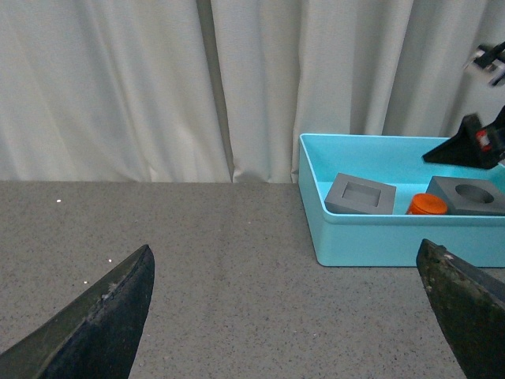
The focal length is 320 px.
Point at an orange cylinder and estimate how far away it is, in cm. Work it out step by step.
Position in the image: (424, 203)
Edge pixels: (410, 204), (446, 204)
Size in the image = 446 - 410 = 36 px
Actual size ≈ 5.2 cm
Distance from the camera = focal length · actual size / size in the image = 320 · 5.2 / 36 = 46.2 cm
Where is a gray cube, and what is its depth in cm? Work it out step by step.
Position in the image: (353, 193)
Edge pixels: (329, 191), (393, 204)
Size in the image = √((393 - 329)² + (204 - 191)²) = 65 px
Actual size ≈ 8.9 cm
Distance from the camera = focal length · actual size / size in the image = 320 · 8.9 / 65 = 43.8 cm
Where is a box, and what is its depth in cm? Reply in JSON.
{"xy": [348, 240], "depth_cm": 40.9}
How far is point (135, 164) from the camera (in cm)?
60.8
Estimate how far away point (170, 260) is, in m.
0.451
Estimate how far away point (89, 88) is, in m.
0.516
